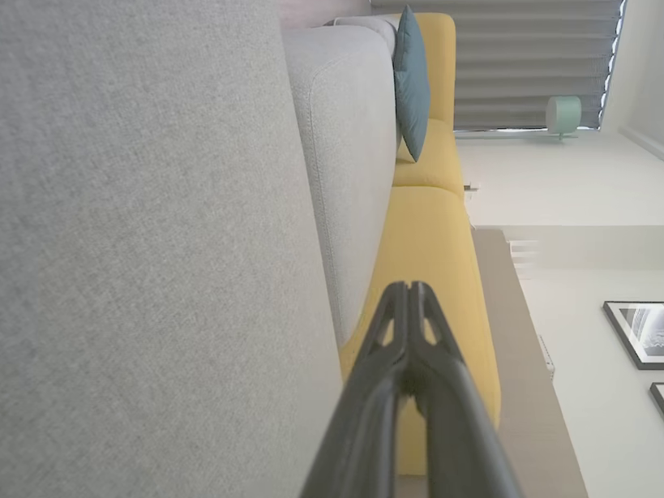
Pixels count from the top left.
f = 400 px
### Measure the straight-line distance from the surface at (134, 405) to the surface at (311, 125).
about 48.5 centimeters

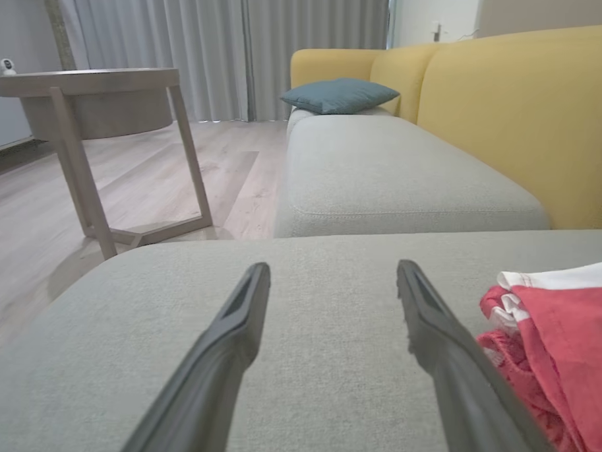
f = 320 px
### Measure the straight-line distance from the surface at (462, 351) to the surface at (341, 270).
about 29.0 centimeters

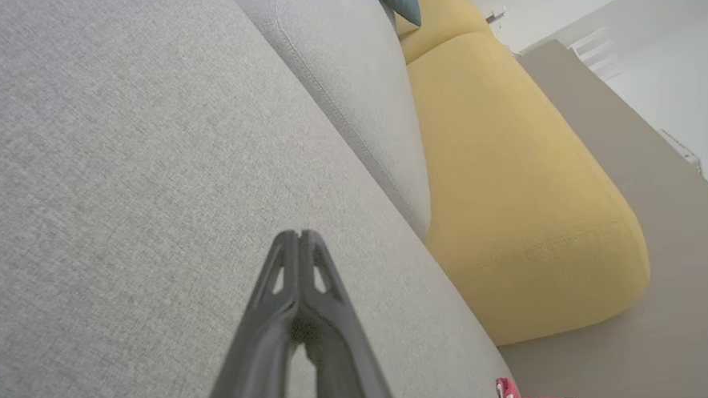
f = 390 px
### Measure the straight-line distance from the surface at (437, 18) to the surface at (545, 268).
about 138.0 centimeters

